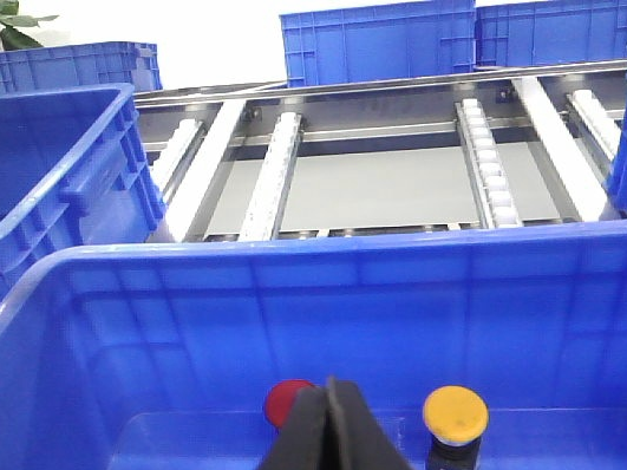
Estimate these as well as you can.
**After the wrist spins the camera 360 degrees about its viewing axis, where does the yellow button seen at (455, 413) appear, left or right?**
Right.

**If the yellow button seen at (455, 413) were pushed sideways toward the image's middle, would it go left or right?**
Left.

